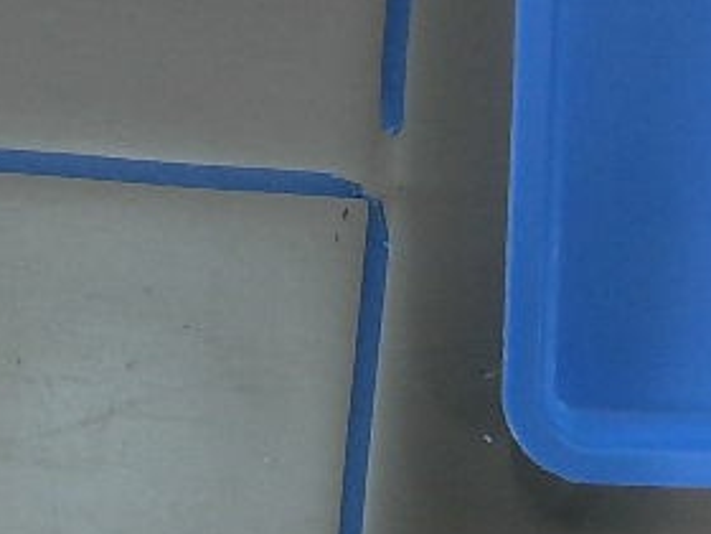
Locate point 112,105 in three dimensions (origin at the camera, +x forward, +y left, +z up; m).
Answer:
(0.498, 0.103, 0.068)

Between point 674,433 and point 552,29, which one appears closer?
point 552,29

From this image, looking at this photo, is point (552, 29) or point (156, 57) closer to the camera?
point (552, 29)

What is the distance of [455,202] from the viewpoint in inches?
19.67

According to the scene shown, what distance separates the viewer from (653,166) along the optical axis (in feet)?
1.633

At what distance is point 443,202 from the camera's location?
50.0cm

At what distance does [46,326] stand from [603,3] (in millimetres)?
267

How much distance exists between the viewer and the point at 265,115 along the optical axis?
0.498m

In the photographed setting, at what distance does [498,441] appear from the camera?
50.4cm

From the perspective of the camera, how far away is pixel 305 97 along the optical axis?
0.497 metres

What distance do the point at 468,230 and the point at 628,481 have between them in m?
0.120

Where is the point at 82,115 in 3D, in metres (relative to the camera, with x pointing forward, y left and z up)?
(0.498, 0.116, 0.064)

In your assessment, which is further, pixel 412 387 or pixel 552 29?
pixel 412 387

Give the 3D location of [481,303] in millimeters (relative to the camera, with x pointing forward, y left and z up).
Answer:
(501, -52, -16)

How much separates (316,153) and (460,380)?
0.372 ft

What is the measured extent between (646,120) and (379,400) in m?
0.158

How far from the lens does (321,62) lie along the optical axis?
497mm

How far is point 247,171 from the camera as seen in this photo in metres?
0.498

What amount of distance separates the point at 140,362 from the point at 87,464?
0.168ft

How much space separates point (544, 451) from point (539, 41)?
0.159 meters

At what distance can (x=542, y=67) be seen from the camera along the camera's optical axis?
465mm
